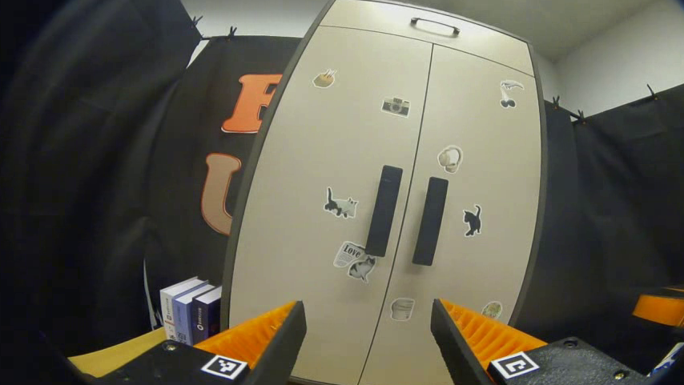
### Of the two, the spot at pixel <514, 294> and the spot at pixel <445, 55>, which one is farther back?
the spot at pixel <445, 55>

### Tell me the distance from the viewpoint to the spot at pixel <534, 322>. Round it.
about 0.65 meters

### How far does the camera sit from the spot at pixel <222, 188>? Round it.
about 0.83 meters

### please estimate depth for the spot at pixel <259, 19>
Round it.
about 0.95 meters

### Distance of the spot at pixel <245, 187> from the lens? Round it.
about 0.39 meters

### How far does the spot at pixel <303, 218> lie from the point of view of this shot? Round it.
about 0.38 meters

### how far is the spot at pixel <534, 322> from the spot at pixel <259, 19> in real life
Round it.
about 1.96 meters

